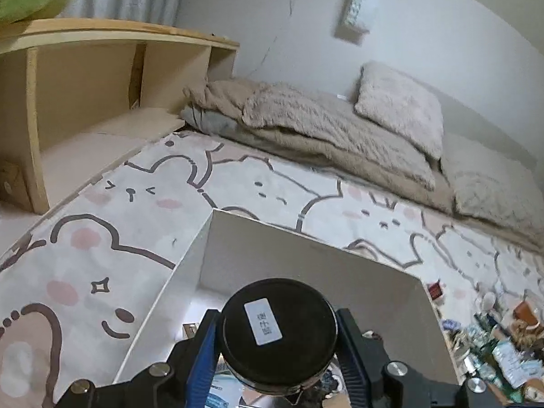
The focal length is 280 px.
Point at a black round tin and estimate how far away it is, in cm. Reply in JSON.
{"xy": [278, 338], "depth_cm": 10.4}
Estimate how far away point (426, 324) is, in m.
0.27
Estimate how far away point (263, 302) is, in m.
0.12
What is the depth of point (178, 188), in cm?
50.9
